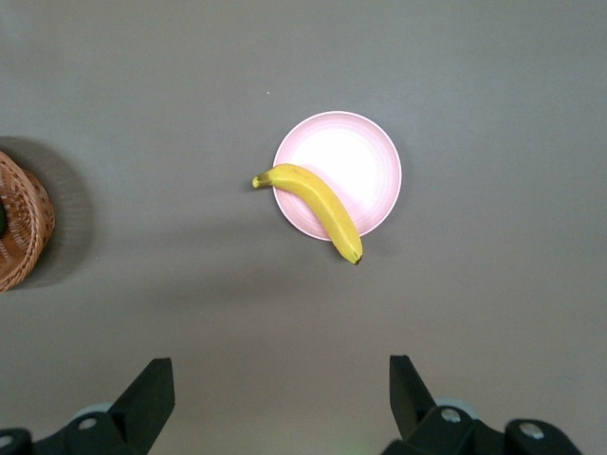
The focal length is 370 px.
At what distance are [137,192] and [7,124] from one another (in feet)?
0.75

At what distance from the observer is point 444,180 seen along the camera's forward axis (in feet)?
1.89

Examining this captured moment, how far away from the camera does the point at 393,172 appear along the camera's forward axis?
0.56 m

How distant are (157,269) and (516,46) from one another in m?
0.66

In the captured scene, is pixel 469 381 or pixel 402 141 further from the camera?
pixel 469 381

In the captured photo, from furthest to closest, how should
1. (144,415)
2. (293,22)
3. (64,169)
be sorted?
(64,169)
(293,22)
(144,415)

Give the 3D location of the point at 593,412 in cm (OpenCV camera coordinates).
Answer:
(50.5, 32.3, 64.0)

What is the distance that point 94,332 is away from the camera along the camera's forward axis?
2.093 feet

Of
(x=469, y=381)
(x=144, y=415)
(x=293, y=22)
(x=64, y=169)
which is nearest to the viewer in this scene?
(x=144, y=415)

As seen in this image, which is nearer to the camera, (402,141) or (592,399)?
(402,141)

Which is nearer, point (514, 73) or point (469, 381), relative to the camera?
point (514, 73)

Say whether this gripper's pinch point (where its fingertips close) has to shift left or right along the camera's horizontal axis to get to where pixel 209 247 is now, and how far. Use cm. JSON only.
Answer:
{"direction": "left", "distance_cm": 14.9}

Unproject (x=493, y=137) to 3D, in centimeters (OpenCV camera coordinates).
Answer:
(29.0, -14.1, 56.3)

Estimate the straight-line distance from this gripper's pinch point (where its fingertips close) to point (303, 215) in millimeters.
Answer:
424

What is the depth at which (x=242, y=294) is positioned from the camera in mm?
619

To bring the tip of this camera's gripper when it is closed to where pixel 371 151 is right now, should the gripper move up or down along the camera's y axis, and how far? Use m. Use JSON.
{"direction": "up", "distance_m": 0.179}

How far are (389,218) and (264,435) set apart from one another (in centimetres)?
45.3

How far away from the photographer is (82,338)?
641mm

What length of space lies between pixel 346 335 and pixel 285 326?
10.5 cm

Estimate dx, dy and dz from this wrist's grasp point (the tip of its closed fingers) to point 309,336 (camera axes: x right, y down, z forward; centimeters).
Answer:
(1.7, 12.6, 46.5)

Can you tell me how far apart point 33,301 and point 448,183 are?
2.383 feet

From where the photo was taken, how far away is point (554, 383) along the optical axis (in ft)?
2.07

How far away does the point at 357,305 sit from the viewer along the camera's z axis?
0.62 m

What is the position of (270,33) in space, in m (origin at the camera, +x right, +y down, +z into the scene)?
(-0.053, -0.293, 0.546)

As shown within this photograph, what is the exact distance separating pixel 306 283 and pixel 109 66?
1.510 feet

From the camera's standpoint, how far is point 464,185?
0.58 metres

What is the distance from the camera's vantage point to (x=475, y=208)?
583 millimetres
